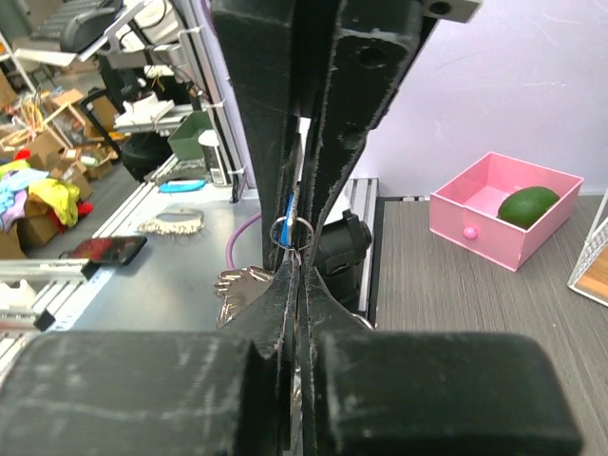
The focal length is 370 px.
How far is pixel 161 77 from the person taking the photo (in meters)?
1.25

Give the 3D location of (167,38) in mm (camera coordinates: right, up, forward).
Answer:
(-256, 351, 685)

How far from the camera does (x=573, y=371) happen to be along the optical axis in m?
0.41

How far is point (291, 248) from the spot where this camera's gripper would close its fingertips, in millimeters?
14

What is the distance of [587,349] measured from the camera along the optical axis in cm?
42.2

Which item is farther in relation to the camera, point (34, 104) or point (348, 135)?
point (34, 104)

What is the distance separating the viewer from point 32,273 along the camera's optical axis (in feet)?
2.28

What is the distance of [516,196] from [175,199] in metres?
0.69

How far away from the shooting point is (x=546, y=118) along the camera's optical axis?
2.042 feet

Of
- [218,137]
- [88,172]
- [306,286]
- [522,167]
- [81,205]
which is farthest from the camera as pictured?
[88,172]

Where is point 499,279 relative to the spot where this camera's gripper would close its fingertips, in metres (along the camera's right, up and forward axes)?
(0.276, -0.055, 0.371)

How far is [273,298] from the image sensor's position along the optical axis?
0.337 ft

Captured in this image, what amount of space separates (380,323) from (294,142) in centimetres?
41.0

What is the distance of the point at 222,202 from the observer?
807mm

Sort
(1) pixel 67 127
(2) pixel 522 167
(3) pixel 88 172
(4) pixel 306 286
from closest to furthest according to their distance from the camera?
(4) pixel 306 286 < (2) pixel 522 167 < (3) pixel 88 172 < (1) pixel 67 127

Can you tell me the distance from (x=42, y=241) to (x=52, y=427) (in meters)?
2.80

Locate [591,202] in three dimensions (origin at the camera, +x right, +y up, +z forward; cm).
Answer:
(47.2, 4.1, 60.7)

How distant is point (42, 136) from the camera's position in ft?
9.66

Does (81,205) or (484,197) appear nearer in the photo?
(484,197)

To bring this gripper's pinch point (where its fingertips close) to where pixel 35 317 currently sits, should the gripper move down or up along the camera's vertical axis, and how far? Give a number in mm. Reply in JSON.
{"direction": "down", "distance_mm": 125}

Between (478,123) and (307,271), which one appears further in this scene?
(478,123)

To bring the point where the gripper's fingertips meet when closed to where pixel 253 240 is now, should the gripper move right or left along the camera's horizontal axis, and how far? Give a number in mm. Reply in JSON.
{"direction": "left", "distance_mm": 93}

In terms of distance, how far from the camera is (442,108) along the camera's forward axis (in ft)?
2.16

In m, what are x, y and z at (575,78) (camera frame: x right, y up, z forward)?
(0.422, 0.234, 0.576)

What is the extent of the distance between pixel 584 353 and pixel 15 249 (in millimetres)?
2700

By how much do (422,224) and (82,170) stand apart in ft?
9.65

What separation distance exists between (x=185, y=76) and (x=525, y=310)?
0.67m
